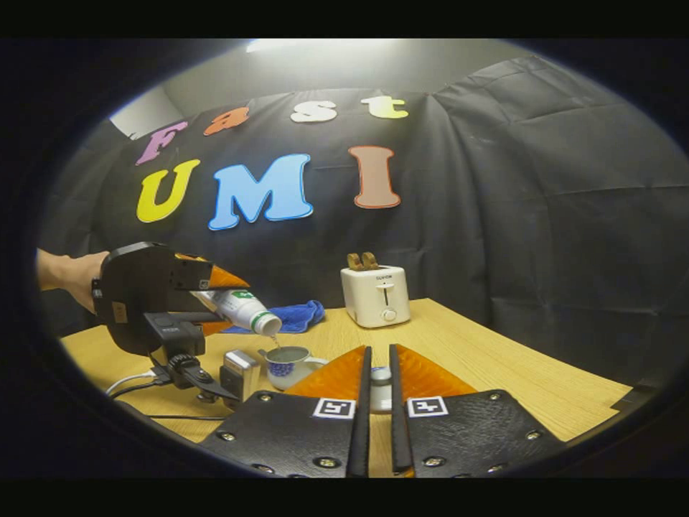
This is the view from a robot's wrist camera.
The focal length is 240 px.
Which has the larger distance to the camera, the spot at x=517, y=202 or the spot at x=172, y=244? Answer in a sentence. The spot at x=172, y=244 is the farther one.
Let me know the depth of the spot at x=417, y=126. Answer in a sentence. Its depth is about 75.2 cm.
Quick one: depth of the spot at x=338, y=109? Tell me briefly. 74.7 cm or so.
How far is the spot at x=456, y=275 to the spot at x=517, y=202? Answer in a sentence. My estimate is 31.2 cm.
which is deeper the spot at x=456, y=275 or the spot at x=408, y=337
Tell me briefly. Looks like the spot at x=456, y=275.
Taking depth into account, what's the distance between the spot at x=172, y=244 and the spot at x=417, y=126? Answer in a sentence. I get 108.3 cm.
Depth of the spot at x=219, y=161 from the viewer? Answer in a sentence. It's roughly 69.9 cm from the lens.
